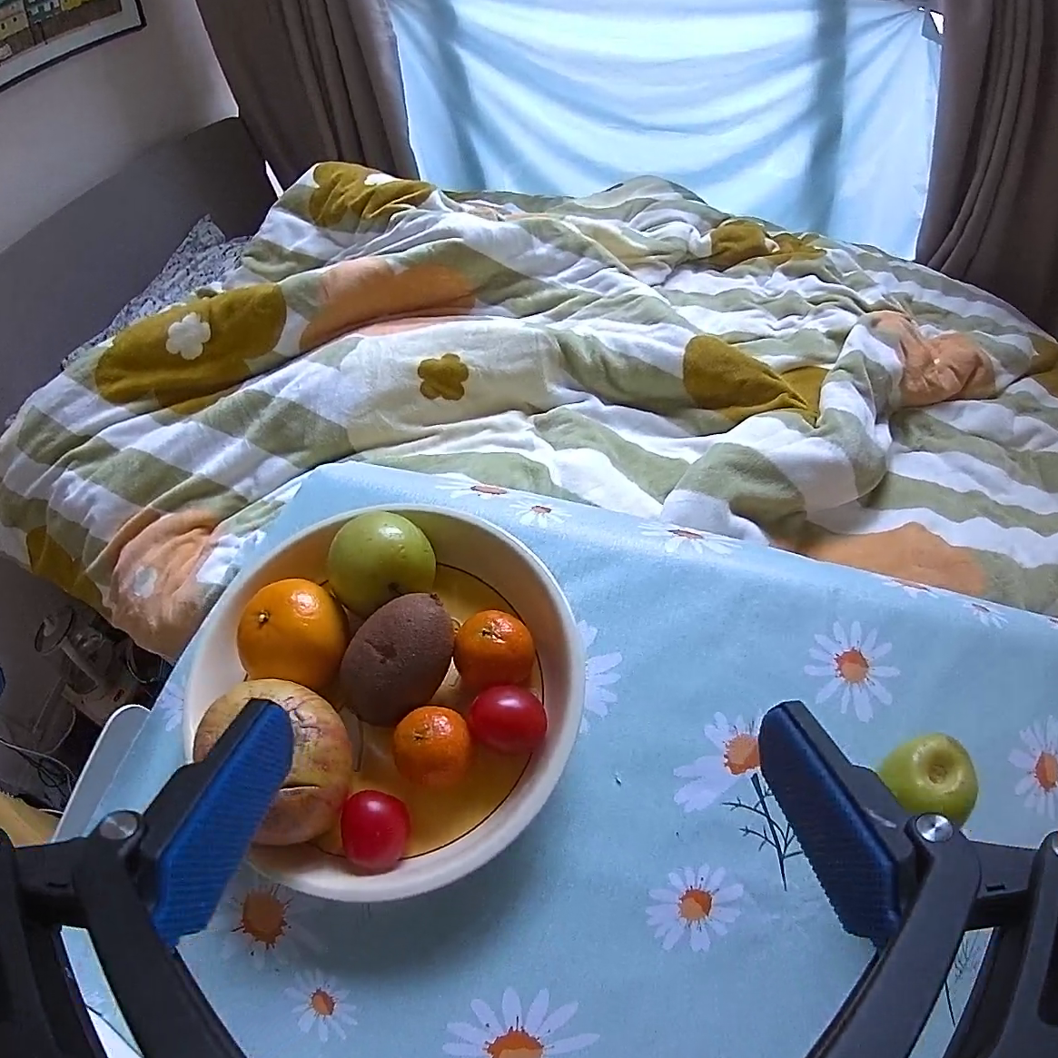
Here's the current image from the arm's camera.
Query: Viewed from the camera, which direction does the orange at pixel (290, 627) move if it trades places with the red tomato at pixel (507, 717): right or left?
(A) left (B) right
Result: (B)
Query: From the camera's view, to catch the orange at pixel (290, 627) before it topples sideways into the red tomato at pixel (507, 717), put the support on its right or left side?
(A) right (B) left
Result: (A)
